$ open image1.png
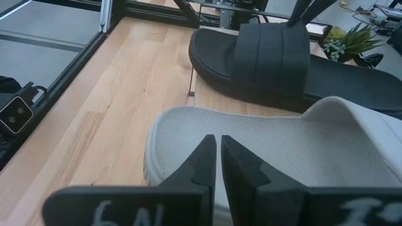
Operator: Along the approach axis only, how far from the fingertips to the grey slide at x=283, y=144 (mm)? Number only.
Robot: 36
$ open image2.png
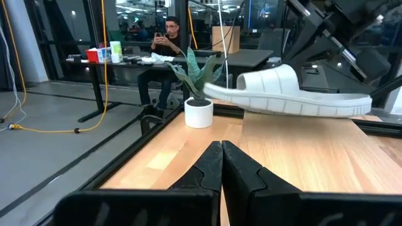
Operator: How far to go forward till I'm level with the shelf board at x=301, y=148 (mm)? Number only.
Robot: 161
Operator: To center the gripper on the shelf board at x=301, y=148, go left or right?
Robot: right
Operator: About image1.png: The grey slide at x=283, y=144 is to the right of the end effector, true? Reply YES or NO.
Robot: YES
